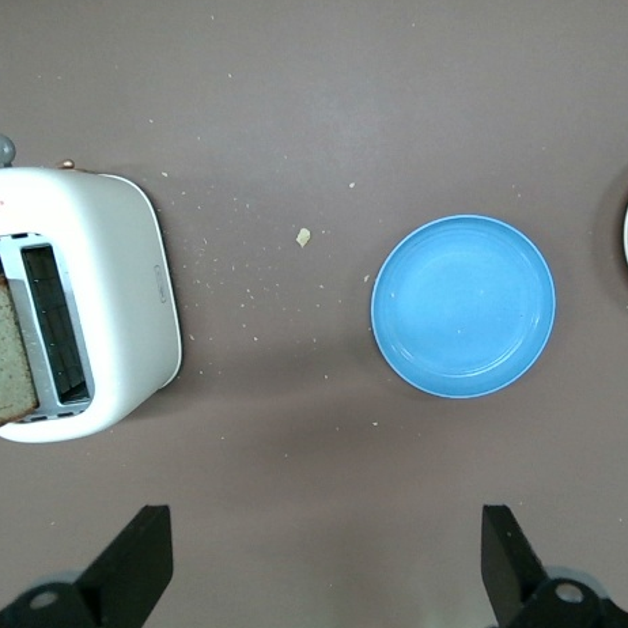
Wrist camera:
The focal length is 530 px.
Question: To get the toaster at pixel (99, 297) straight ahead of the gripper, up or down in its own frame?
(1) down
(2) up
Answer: (2) up

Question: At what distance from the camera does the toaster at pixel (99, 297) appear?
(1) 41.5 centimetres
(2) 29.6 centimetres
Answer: (1) 41.5 centimetres

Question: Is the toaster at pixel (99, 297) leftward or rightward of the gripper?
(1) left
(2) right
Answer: (1) left

